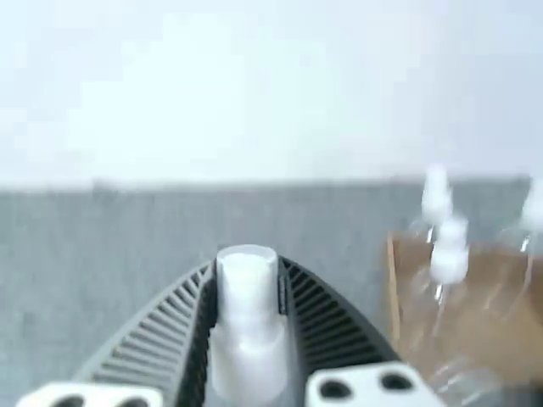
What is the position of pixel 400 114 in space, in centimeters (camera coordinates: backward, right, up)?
(-58.9, 19.8, 14.2)

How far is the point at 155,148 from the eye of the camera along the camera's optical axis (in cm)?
60.1

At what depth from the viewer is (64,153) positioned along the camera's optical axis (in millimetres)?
598

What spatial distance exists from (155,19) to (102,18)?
0.224ft

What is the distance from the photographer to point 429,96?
1.865 ft

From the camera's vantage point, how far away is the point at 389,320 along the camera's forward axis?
0.341 metres

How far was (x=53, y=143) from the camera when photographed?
0.595 m

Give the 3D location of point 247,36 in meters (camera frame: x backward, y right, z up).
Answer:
(-0.516, -0.032, 0.228)

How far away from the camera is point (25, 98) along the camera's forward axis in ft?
1.851

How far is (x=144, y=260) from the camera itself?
1.463ft

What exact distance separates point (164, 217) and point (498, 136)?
52.6cm

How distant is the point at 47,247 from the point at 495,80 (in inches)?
25.02

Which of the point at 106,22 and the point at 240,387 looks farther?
the point at 106,22

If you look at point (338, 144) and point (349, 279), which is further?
point (338, 144)

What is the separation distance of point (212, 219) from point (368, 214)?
0.205 metres

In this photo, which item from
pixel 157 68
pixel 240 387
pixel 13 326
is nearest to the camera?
pixel 240 387

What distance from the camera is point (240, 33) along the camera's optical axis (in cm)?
51.2

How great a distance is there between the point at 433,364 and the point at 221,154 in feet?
1.355

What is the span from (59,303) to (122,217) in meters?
0.133

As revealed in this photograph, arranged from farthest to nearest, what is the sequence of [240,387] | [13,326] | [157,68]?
[157,68] > [13,326] > [240,387]

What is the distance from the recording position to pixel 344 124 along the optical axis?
23.63 inches

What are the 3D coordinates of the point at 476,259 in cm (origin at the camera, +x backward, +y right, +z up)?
(-41.6, 22.2, -5.7)

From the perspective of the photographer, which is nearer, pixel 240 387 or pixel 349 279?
pixel 240 387
